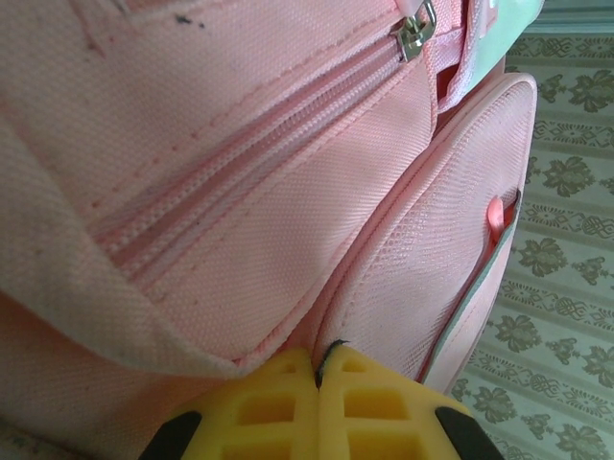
In this image, the depth of the spot at pixel (x=190, y=28) is roughly 5.8 centimetres.
Measured from the camera, the farther of the spot at pixel (x=213, y=267) and the spot at pixel (x=426, y=252) is the spot at pixel (x=426, y=252).
Of the spot at pixel (x=231, y=413) and the spot at pixel (x=427, y=278), the shallower in depth is the spot at pixel (x=231, y=413).
Measured from the camera, the spot at pixel (x=275, y=424) is 6.0 centimetres away.
The distance between the lens and the spot at pixel (x=261, y=383) is 7.3 centimetres.
The spot at pixel (x=261, y=383) lies at a distance from the spot at pixel (x=275, y=424) of about 1.4 centimetres.
A string stretched from the spot at pixel (x=426, y=252) to the spot at pixel (x=213, y=267) would measure 7.7 centimetres.
